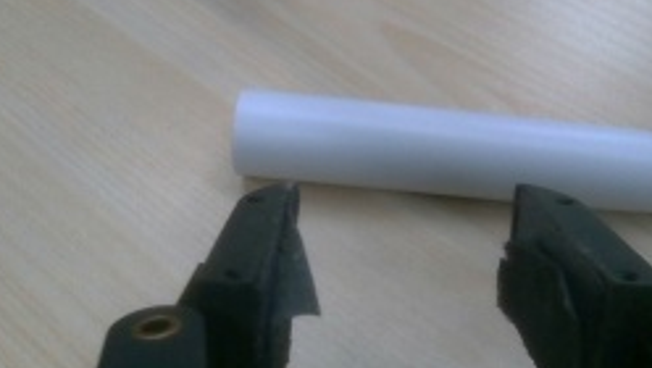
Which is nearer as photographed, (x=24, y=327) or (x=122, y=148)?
(x=24, y=327)

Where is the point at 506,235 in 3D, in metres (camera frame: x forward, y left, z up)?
(0.167, -0.054, -0.015)

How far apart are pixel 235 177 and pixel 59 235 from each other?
0.05m

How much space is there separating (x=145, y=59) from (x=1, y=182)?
0.206 feet

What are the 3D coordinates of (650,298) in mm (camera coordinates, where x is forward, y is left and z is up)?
(68, -40, -14)

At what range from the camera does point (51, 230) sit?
0.552ft

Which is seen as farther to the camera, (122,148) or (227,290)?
(122,148)

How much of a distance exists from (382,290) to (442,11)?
0.12m

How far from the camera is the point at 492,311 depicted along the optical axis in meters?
0.15

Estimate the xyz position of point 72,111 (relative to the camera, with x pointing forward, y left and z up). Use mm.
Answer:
(192, 84, 24)

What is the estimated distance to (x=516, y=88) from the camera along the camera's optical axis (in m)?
0.20

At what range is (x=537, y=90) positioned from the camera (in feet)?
0.66

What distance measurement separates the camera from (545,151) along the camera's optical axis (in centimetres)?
15.8

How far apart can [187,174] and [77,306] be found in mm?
49

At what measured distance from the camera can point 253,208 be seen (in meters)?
0.09

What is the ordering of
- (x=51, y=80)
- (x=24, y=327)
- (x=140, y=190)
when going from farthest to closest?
1. (x=51, y=80)
2. (x=140, y=190)
3. (x=24, y=327)

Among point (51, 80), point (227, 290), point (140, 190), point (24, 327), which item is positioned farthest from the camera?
point (51, 80)

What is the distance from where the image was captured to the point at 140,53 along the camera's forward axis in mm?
207

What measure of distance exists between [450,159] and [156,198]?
0.09 m

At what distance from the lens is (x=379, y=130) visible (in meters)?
0.16

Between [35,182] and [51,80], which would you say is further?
[51,80]

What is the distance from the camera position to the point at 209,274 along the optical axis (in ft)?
0.24

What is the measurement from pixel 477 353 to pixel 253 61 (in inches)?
4.88
